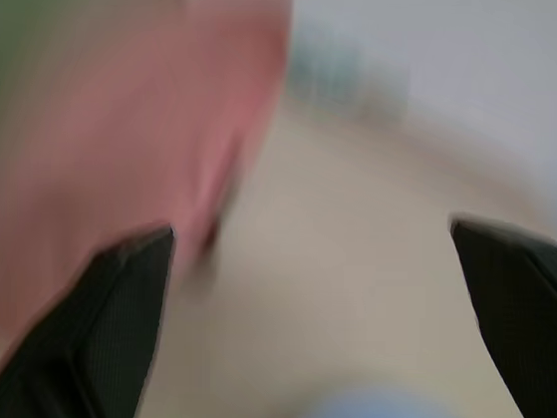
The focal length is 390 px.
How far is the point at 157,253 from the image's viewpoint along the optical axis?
9.0 cm

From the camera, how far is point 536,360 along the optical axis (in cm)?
7.0

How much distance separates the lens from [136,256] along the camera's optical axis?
0.077 metres

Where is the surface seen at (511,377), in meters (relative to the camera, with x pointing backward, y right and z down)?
(-0.078, 0.046, 0.034)

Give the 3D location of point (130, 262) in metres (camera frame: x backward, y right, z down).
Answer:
(-0.074, -0.028, 0.010)

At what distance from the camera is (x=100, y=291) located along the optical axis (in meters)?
0.066

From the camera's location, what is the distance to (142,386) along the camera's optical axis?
78mm

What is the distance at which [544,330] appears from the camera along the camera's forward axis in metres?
0.068

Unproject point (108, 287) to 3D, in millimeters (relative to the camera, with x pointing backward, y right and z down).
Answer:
(-67, -29, 13)

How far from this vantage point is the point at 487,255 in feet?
0.279

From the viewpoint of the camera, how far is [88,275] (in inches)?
2.73

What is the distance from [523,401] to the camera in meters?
0.075
